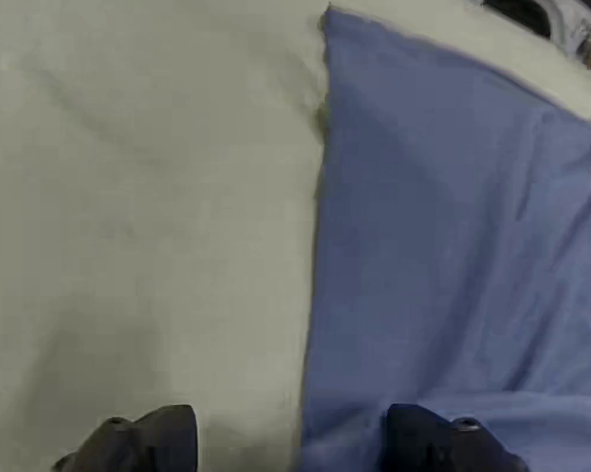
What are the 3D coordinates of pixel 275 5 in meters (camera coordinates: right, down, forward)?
(-0.020, -0.252, 0.312)

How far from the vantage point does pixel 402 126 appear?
230 millimetres

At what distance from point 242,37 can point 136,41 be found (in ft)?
0.294

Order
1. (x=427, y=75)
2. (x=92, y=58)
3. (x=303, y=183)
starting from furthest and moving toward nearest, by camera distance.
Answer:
(x=427, y=75)
(x=92, y=58)
(x=303, y=183)

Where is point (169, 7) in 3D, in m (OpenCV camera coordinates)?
(-0.124, -0.233, 0.275)

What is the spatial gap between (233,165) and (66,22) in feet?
0.887

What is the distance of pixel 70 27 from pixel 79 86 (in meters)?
0.121

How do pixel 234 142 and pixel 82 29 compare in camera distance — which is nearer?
pixel 234 142

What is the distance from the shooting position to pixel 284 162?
190 mm

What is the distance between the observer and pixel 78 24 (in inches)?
9.50

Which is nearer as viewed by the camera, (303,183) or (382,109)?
(303,183)

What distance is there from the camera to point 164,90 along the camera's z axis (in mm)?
204

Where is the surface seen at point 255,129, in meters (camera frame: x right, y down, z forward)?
(-0.024, -0.065, 0.198)

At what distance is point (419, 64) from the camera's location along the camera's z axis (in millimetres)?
286

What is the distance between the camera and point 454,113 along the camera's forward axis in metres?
0.256

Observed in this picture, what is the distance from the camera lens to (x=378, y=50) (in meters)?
0.284

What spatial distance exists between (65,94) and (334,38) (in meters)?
0.233

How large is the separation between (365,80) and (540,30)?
1405mm

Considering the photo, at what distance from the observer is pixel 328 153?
20.2cm

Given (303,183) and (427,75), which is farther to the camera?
(427,75)

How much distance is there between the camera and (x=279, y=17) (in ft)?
0.962

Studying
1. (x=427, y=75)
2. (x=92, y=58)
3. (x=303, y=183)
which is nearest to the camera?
(x=303, y=183)

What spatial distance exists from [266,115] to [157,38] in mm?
137
